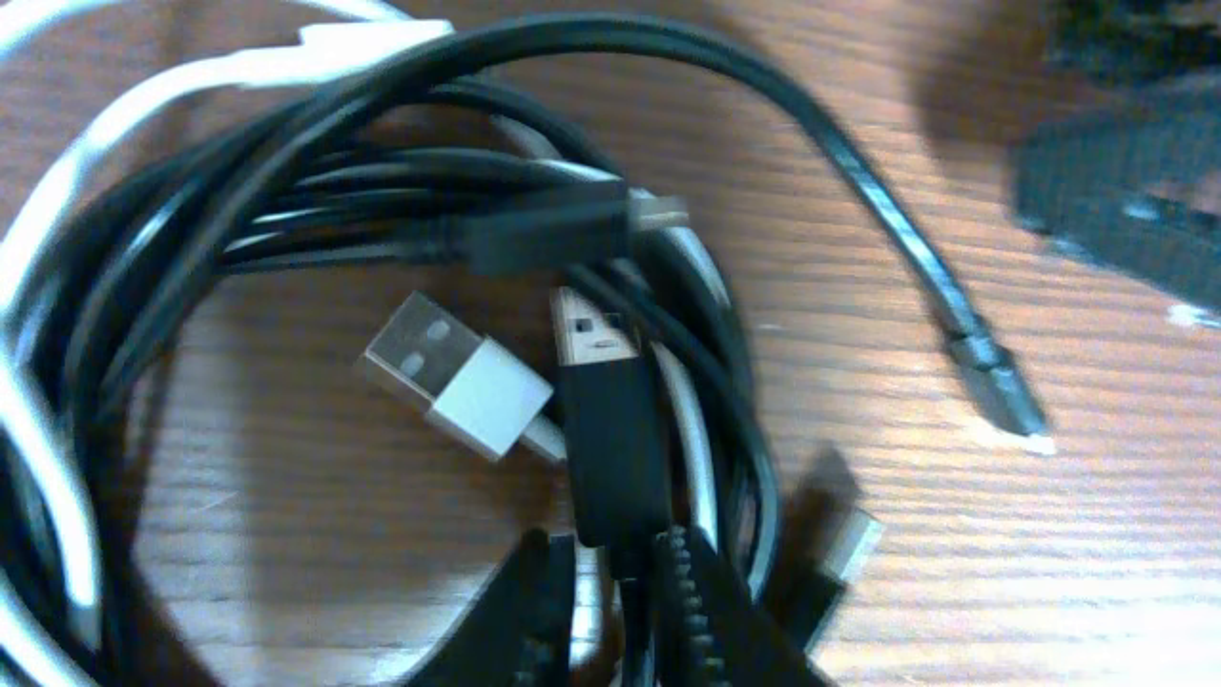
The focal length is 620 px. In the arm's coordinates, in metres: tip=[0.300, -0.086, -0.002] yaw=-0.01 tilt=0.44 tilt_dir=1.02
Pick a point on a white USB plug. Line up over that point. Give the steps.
White USB plug: at (430, 361)
Going straight down, the gripper lands at: (609, 563)
Error right in the picture ≈ -0.026 m
Error up in the picture ≈ 0.031 m
Picture right, in the arm's axes = (cos(yaw), sin(yaw)) = (cos(-0.01), sin(-0.01)) = (1.000, -0.010)
Picture up, in the arm's axes = (-sin(yaw), cos(yaw)) = (0.010, 1.000)
Move = error right * picture right + error up * picture up = -0.026 * (1.000, -0.010) + 0.031 * (0.010, 1.000) = (-0.026, 0.031) m
New position = tip + move = (0.300, -0.086) + (-0.026, 0.031) = (0.274, -0.055) m
Distance to move = sqrt((-0.026)^2 + 0.031^2) = 0.040 m
Lined up to begin with (within 0.02 m)? 0.040 >= 0.02, so no
